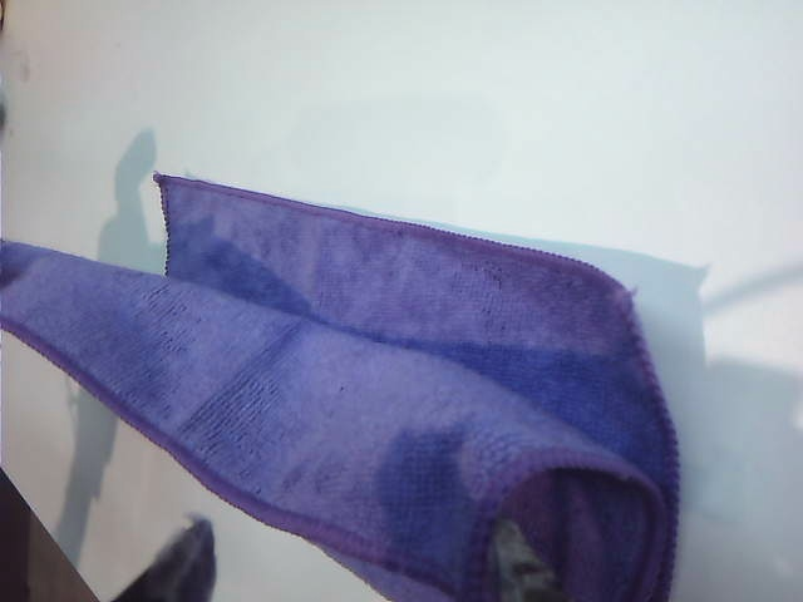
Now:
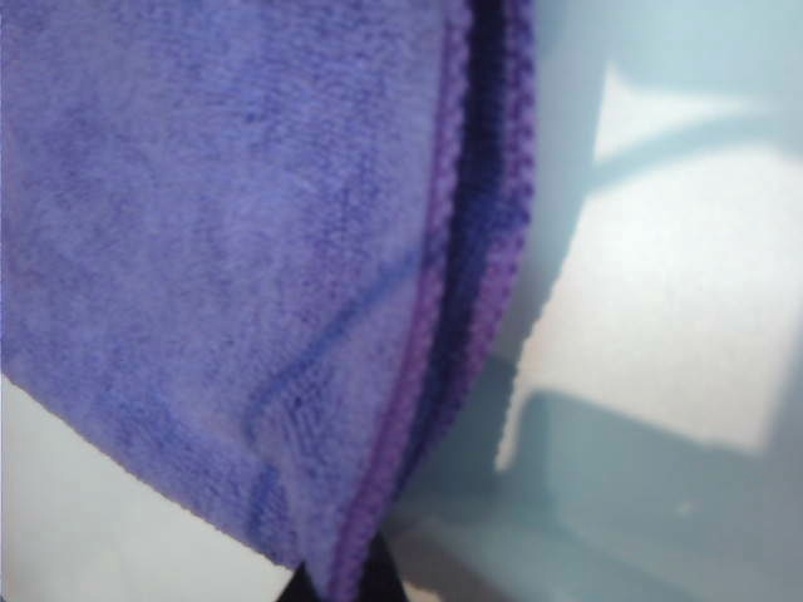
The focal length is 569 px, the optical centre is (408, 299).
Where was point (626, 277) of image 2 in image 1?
[731, 455]
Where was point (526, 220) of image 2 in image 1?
[670, 419]
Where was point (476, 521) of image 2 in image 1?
out of view
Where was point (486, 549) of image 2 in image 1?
out of view
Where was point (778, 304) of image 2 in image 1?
out of view
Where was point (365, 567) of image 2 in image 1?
on the gripper
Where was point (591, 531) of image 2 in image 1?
out of view
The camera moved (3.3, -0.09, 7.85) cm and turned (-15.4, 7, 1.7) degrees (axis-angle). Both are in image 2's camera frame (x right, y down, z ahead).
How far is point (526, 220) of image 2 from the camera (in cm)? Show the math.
In image 1: (670, 419)
Lens distortion: small
Corrected for the turn = (670, 419) rotated by (15.4, -7, -1.7) degrees = (587, 256)
Disparity in x = 587 - 526 = 61 px
Pixels from centre = 587 - 408 = 179 px
Depth = (focal length * move right - pixels from centre * move ahead) / disparity = (569 * 3.3 - 179 * 7.85) / 61 = (1877.7 - 1405.15) / 61 = 472.55 / 61 = 7.7 cm
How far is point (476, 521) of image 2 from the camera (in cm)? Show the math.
In image 1: out of view, so can't triangulate
Depth: about 10.3 cm
